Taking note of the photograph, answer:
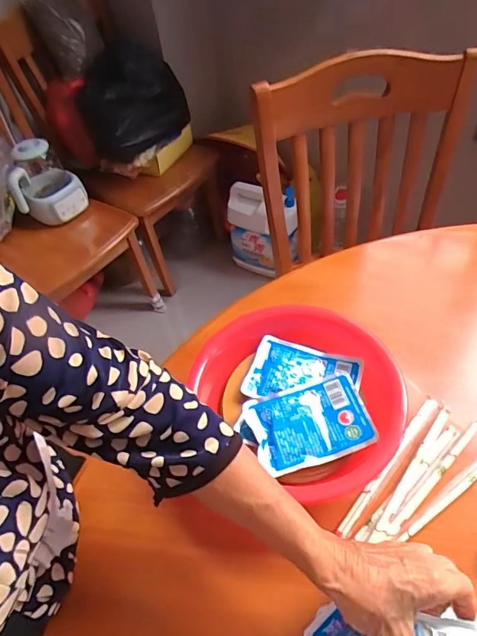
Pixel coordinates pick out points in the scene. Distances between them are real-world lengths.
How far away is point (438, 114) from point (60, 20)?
1123 mm

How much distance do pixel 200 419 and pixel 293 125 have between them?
0.667 meters

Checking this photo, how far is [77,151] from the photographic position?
1.422m

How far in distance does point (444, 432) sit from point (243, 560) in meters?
0.260

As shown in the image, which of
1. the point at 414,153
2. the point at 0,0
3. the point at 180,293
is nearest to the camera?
the point at 414,153

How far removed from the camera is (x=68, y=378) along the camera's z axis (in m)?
0.277

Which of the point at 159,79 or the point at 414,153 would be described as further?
the point at 159,79

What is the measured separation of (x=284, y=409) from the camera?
470mm

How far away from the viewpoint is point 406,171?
97.8 centimetres

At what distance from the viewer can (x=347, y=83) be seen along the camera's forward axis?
2.623ft

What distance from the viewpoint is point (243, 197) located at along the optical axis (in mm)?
1518

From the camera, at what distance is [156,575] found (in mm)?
422

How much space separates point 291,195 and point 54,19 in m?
0.887

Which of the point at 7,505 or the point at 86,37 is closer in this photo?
the point at 7,505

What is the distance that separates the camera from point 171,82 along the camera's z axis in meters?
1.430

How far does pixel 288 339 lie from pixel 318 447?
143mm

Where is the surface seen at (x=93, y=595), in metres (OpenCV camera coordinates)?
(-0.143, 0.275, 0.420)

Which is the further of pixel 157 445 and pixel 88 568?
pixel 88 568

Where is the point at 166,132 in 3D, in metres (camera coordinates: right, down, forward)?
(-0.239, -0.612, 1.399)

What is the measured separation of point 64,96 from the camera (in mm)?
1301

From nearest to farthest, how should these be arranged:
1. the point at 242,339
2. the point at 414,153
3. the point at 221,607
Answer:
the point at 221,607, the point at 242,339, the point at 414,153

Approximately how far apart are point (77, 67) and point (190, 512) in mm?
1377

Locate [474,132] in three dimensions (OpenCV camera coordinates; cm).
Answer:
(71.1, -56.1, 127.7)
